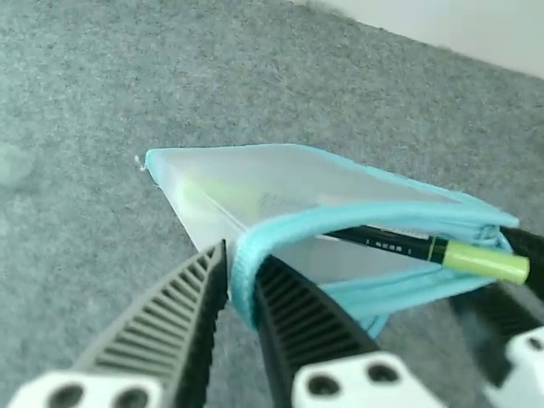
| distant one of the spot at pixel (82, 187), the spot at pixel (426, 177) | the spot at pixel (426, 177) |
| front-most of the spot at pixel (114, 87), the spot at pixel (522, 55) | the spot at pixel (114, 87) |
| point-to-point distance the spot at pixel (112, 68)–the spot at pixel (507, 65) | 35cm |
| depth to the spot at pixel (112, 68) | 29cm |
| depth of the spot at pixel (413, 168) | 32cm |
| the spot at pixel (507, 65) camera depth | 36cm |
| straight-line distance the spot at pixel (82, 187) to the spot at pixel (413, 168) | 25cm |
